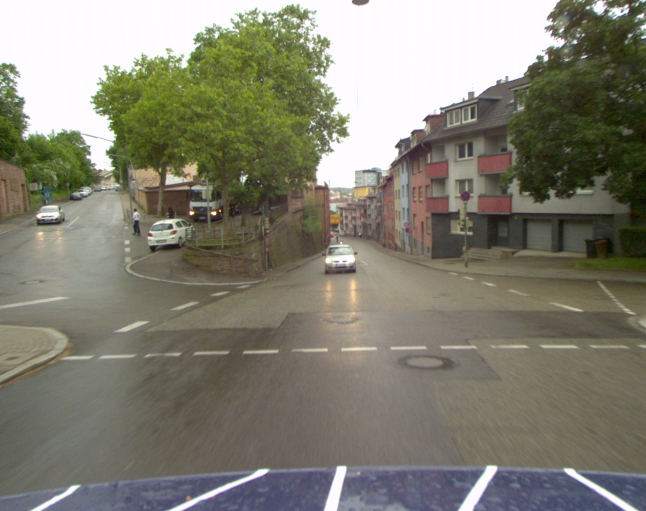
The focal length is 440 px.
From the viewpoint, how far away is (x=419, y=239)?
44.1 meters

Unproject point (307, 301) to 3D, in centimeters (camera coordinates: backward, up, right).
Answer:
(-1269, -129, -40)

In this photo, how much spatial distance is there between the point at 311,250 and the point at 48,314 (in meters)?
45.2

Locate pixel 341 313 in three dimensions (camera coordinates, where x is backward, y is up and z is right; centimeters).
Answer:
(-1044, -133, 47)

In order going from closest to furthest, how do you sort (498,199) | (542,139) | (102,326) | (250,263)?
(102,326), (542,139), (250,263), (498,199)

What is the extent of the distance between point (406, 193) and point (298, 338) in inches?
1937

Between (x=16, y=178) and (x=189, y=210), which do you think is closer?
(x=189, y=210)

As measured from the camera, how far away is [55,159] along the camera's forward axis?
261ft

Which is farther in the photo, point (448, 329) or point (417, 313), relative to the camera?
point (417, 313)

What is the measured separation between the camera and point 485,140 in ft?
97.3

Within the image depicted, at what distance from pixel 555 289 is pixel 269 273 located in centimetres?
1560

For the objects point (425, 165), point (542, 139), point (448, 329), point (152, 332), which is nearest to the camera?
point (448, 329)

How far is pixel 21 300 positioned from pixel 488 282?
16545mm

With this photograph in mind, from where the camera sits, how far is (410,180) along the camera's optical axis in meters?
48.2

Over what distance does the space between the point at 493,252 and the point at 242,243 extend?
56.8 ft

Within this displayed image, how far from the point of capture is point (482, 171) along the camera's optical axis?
97.7 feet

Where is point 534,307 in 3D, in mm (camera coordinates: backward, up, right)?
(-11036, -1312, 5386)

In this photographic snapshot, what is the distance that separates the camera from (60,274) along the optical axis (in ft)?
60.3

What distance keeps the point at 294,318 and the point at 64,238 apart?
24.7 metres

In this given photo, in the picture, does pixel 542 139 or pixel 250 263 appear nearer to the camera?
pixel 542 139

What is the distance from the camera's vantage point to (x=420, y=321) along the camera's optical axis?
30.2 feet

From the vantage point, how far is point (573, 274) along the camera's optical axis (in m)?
19.0

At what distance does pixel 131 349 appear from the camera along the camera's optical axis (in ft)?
24.9
